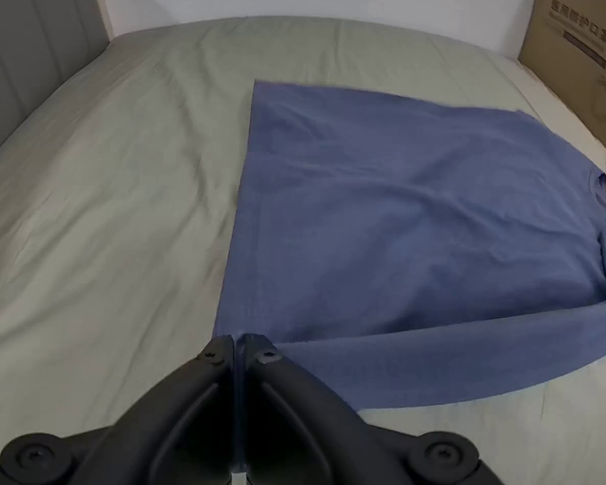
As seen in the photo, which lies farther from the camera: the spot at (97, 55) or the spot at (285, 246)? The spot at (97, 55).
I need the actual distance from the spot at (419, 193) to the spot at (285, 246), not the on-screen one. ~15.0 cm.
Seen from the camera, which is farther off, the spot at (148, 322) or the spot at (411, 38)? The spot at (411, 38).
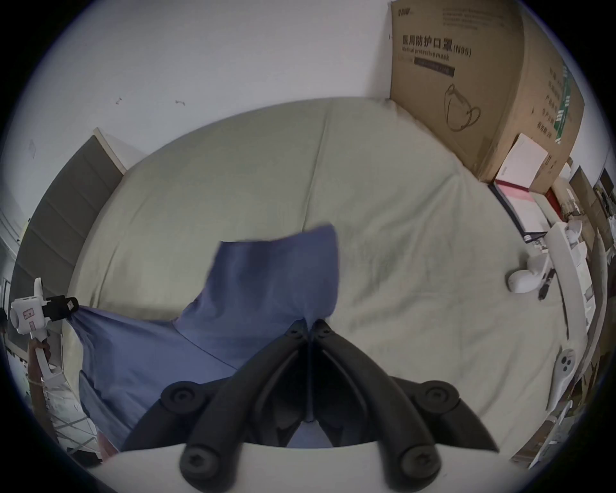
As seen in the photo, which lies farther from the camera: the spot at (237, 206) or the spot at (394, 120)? The spot at (394, 120).
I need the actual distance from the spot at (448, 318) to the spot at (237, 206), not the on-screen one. ~34.8 cm.
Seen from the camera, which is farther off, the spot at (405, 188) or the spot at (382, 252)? The spot at (405, 188).
